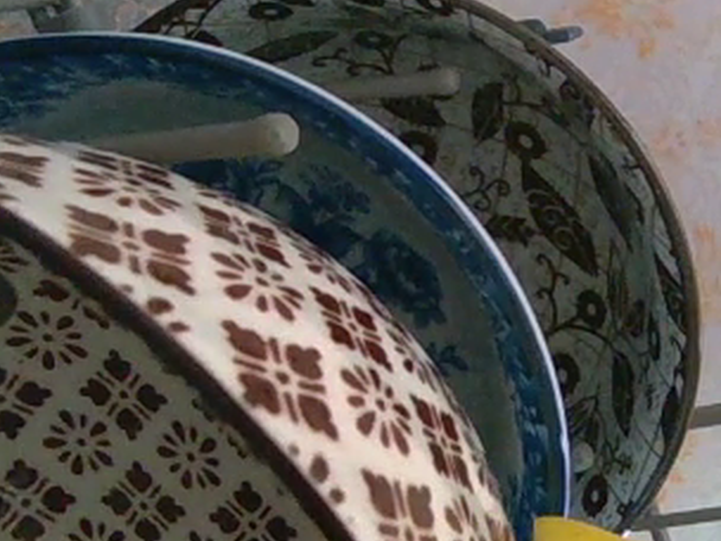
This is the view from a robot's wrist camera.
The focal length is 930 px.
what is distance between the dark leaf-patterned bowl at (570, 193) and the spot at (375, 454)
Use cm.

Around 9.2 centimetres.

Estimate the distance between the camera and the brown-patterned cream bowl at (27, 444). Use cm.

13.1 centimetres.

Find the distance between the spot at (404, 13) and the camera. Use cm.

About 14.1 centimetres from the camera.

